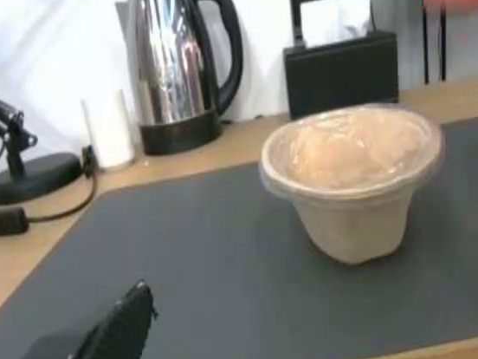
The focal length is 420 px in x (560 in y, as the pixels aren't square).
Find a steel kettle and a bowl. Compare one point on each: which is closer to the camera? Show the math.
Steel kettle: pixel (182, 99), depth ≈ 71.5 cm
Bowl: pixel (349, 166), depth ≈ 41.2 cm
Comparison: 41.2 < 71.5
Closer to the camera: bowl
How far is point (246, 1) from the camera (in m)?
0.799
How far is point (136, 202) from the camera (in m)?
0.550
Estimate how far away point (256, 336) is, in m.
0.275
